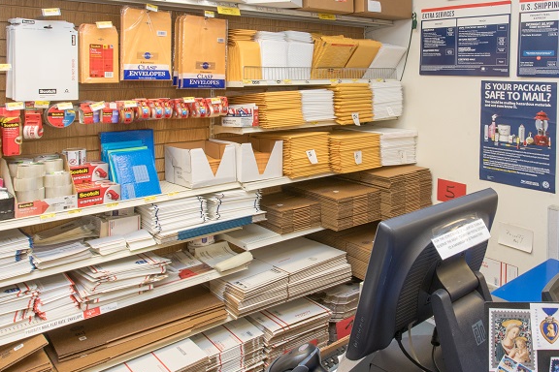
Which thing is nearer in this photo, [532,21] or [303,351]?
[303,351]

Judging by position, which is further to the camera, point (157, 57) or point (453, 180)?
point (453, 180)

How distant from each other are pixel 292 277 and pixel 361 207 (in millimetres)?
585

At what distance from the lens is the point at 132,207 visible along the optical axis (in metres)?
2.55

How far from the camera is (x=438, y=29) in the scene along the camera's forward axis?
321 centimetres

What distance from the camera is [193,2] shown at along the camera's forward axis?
2542 millimetres

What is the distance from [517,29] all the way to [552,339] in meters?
2.36

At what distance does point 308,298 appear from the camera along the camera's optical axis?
3.28 m

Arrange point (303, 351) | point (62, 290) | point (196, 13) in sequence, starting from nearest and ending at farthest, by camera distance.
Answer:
point (303, 351), point (62, 290), point (196, 13)

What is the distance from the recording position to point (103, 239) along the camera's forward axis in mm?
2473

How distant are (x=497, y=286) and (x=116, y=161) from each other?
7.59ft

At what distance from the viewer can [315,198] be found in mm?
3159

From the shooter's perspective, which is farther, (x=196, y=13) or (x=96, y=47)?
(x=196, y=13)

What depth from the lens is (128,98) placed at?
2744 millimetres

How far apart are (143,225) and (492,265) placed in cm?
207

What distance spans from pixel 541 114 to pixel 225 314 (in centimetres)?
205

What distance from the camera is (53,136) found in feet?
8.32

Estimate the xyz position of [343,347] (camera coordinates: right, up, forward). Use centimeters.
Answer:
(38, -95, 305)

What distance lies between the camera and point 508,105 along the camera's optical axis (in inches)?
113

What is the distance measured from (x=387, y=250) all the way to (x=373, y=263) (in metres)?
0.05

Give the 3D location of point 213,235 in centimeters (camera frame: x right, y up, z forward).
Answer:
(-36, -28, 296)

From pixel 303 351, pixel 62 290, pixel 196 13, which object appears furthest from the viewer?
pixel 196 13

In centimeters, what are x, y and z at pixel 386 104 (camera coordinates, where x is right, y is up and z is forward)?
(72, 55, 335)
